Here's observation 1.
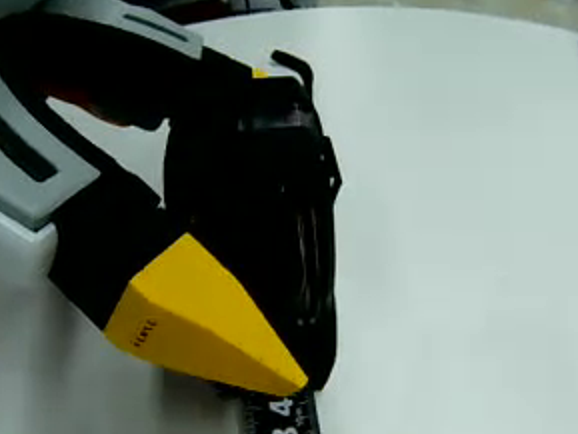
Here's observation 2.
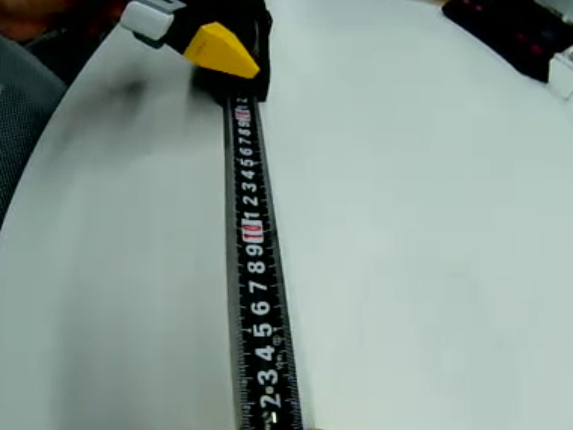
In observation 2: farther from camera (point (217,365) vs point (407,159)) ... point (407,159)
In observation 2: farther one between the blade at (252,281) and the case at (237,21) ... the case
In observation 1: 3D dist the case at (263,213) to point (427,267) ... 9.2 cm
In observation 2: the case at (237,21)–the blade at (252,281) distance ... 18.9 cm
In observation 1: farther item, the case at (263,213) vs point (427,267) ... point (427,267)
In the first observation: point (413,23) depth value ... 36.8 cm
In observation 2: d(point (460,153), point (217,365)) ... 22.0 cm
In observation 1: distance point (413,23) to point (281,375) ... 37.2 cm
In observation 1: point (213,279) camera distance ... 9.9 cm
